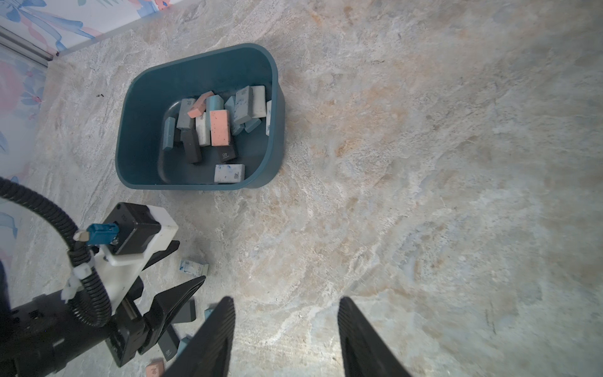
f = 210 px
- Scanning the image from right to left, would you reach the blue eraser at <170, 122> before or after the gripper?
- After
- Taking rightward in the camera view as positive, is the sideways position of the grey eraser at <243, 98> minus that of the gripper positive or negative?
- Negative
